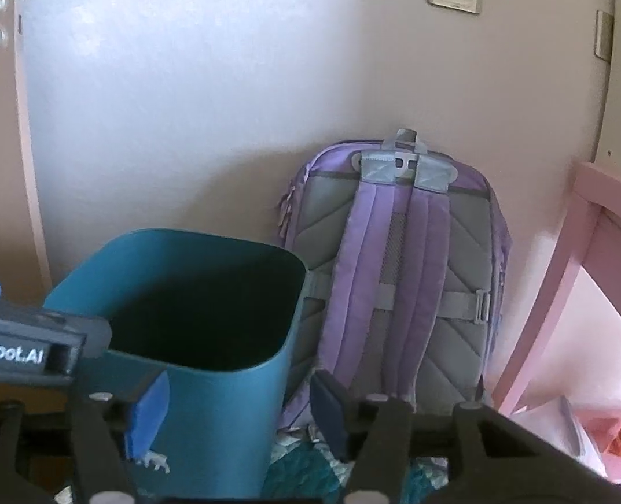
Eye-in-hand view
Input: If I drew a straight line from point <105, 0> to point <132, 216>, how long would it be? (in inches) Format: JSON
Output: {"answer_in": 15.2}
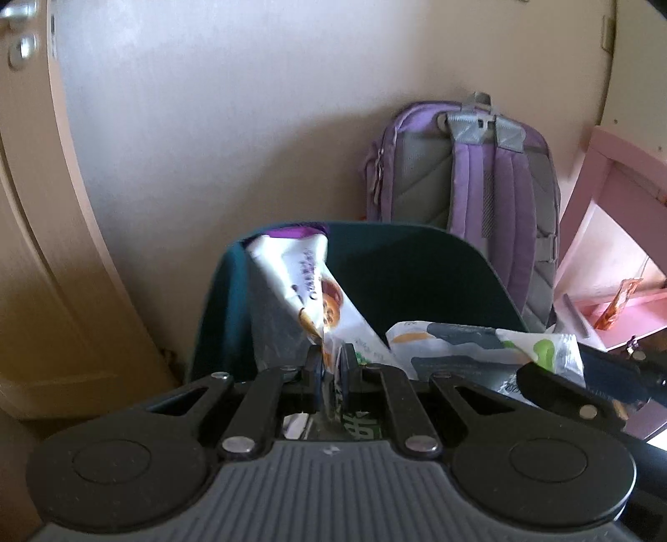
Input: If I drew a straight line from point <459, 226> to point <146, 424>, how long would it be? (in inches) Format: JSON
Output: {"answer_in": 14.7}
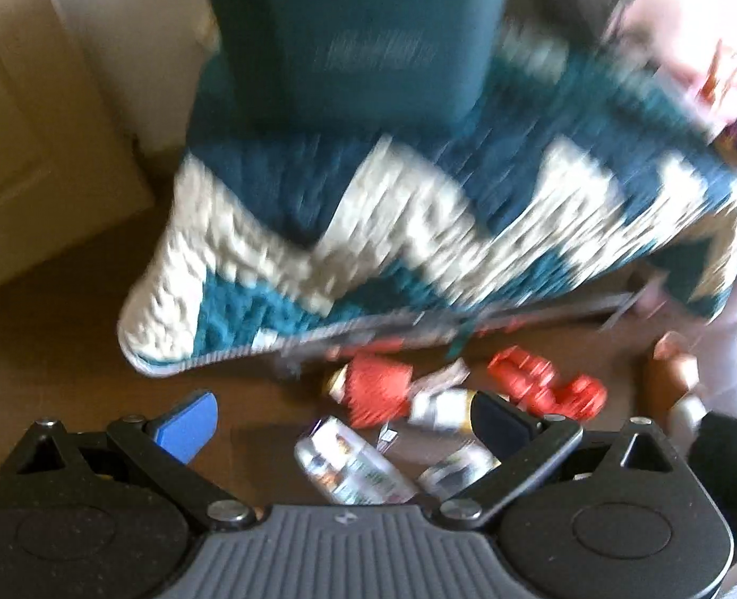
Input: If I drew a straight line from point <362, 400> to point <214, 81>, how long would it be? (in inches) Format: JSON
Output: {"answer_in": 16.0}
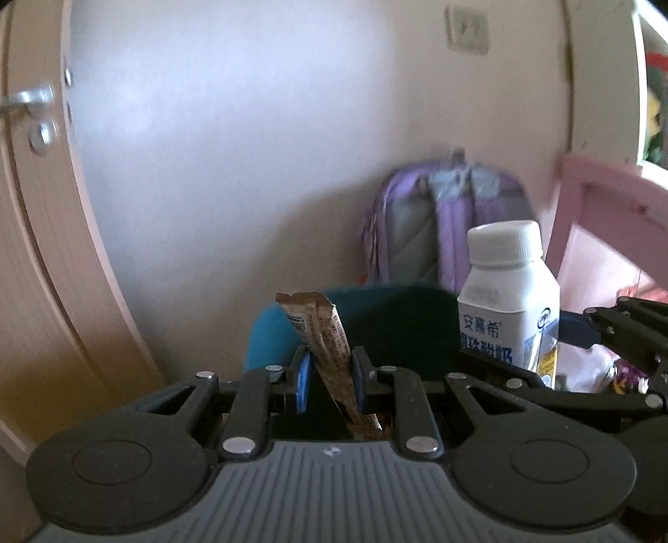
Input: If I drew a straight line from point <258, 43> to point <71, 313>, how long would it be? (in inches) Format: JSON
Output: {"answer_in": 21.5}
